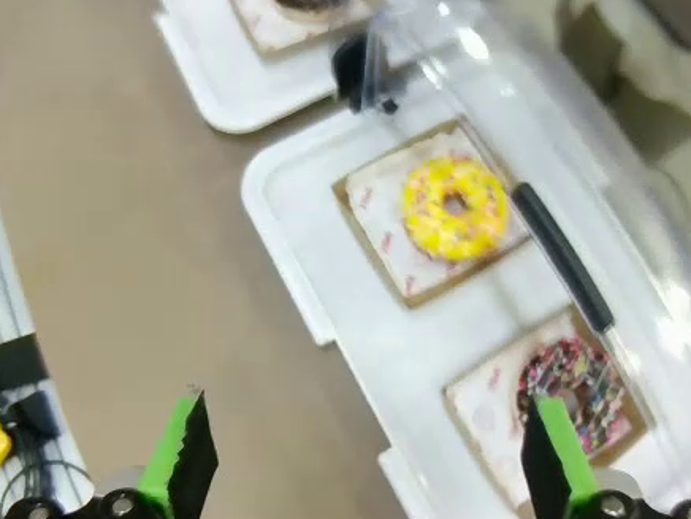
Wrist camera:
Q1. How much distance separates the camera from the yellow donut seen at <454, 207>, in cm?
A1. 50.4

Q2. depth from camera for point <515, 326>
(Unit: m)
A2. 0.485

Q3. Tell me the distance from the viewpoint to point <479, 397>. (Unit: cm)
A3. 46.7

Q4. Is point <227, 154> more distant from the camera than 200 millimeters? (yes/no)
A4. yes

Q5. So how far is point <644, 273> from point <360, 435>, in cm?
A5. 29.9

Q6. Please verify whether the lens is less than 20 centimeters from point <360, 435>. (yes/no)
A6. no

